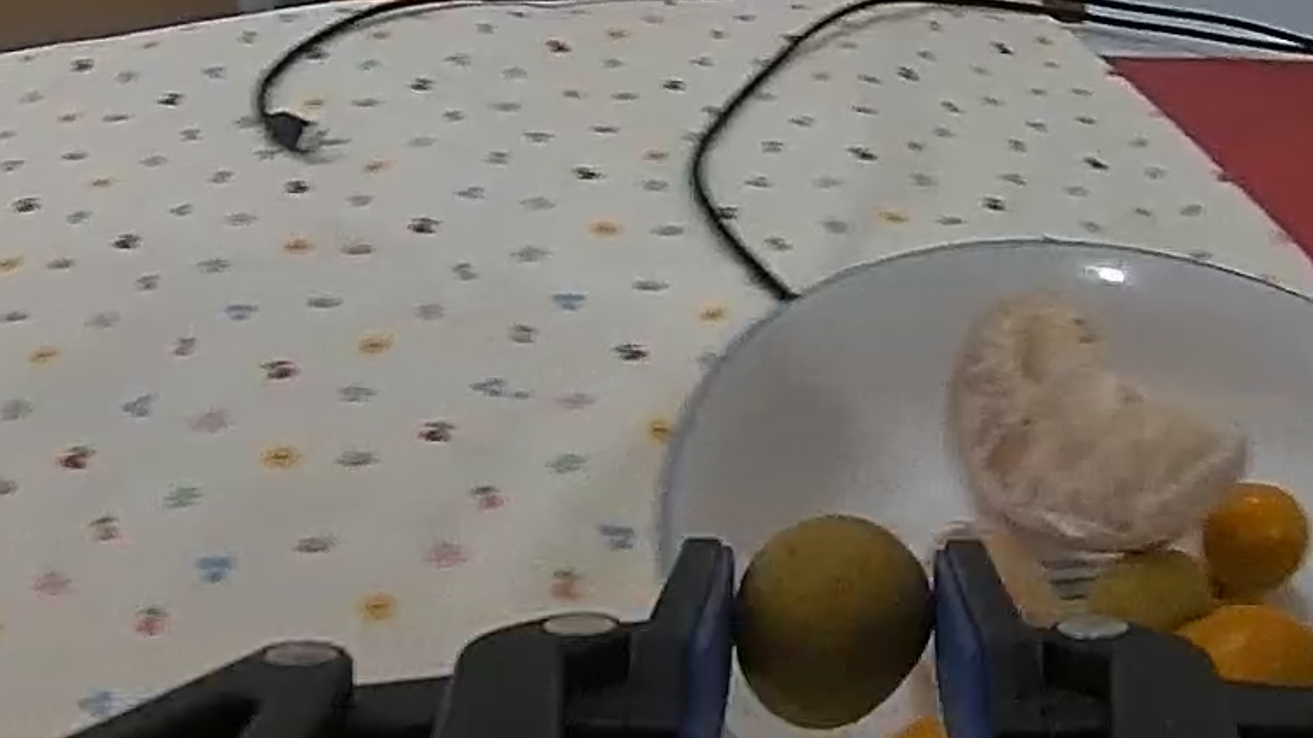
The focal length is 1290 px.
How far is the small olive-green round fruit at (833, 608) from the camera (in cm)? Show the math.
Physical size ≈ 2.3 cm
Opposite edges: (833, 514), (833, 728)
Apparent size = 728 − 514 = 214 px
Distance from the camera = focal length × physical size / apparent size = 1290 × 2.3 / 214 = 13.9 cm
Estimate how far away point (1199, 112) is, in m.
0.494
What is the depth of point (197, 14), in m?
1.455
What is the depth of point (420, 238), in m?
0.347
